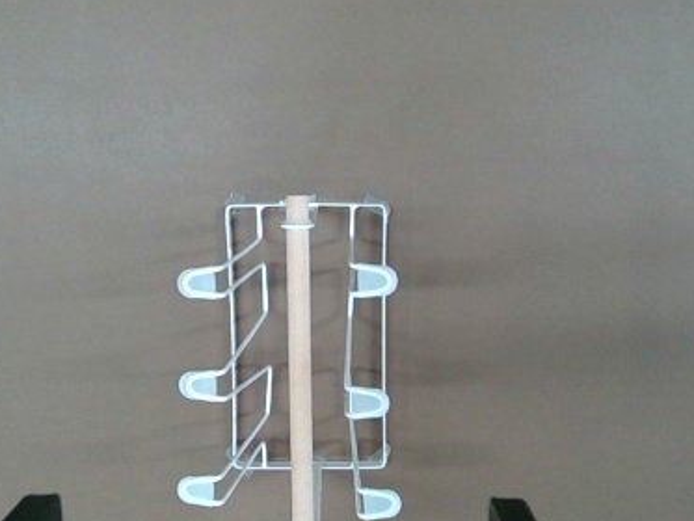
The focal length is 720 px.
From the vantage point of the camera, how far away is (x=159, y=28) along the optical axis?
0.583 metres

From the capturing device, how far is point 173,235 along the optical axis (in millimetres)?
604

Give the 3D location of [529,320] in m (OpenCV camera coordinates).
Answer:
(0.154, 0.052, 0.618)

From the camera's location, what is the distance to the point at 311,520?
0.455 metres

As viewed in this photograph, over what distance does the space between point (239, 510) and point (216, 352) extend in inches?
5.75

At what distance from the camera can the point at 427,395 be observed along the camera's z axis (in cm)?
62.5

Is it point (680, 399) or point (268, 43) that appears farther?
point (680, 399)

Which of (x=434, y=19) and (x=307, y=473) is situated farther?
(x=434, y=19)

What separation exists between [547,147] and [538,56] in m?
0.074

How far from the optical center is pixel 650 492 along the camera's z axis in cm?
64.0

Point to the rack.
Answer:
(291, 393)

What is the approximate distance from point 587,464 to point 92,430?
1.430 feet

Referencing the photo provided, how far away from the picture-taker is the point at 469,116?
596mm

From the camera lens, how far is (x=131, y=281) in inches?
23.96

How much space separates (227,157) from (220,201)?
38 mm

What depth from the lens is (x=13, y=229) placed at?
1.972ft

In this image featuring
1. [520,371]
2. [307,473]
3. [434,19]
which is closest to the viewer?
[307,473]

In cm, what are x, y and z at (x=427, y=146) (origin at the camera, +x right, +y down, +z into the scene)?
(6.5, -9.4, 59.8)
